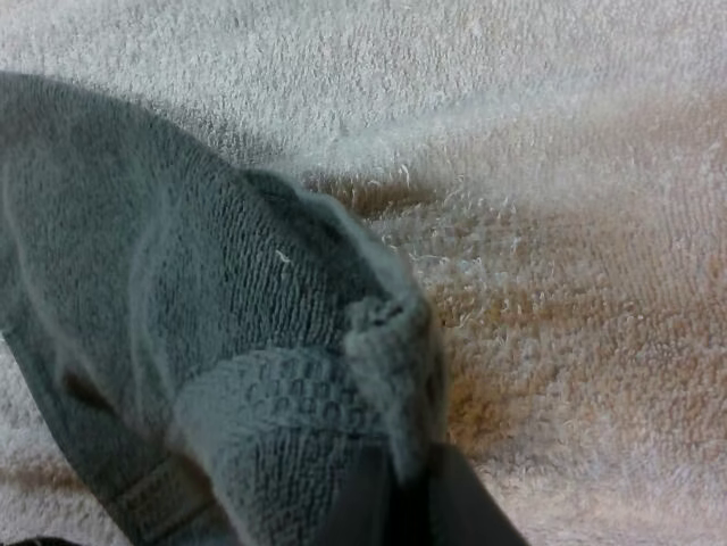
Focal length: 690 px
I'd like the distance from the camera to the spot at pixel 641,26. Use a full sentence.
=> The distance from the camera to the spot at pixel 641,26 is 25.8 centimetres.
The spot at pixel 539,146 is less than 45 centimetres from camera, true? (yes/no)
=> Yes.
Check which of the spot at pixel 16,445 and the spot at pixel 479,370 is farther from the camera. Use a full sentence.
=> Ranking the spot at pixel 16,445 and the spot at pixel 479,370 by depth, the farther comes out as the spot at pixel 16,445.
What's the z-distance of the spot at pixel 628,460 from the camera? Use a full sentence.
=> The estimated depth of the spot at pixel 628,460 from the camera is 24.9 centimetres.
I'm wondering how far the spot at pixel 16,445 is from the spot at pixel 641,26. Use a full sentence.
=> From the spot at pixel 641,26 to the spot at pixel 16,445 it is 33.5 centimetres.
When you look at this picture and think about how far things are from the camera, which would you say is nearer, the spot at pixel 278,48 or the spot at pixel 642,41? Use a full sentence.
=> Comparing how far the spot at pixel 278,48 and the spot at pixel 642,41 are from the camera, the nearer is the spot at pixel 642,41.
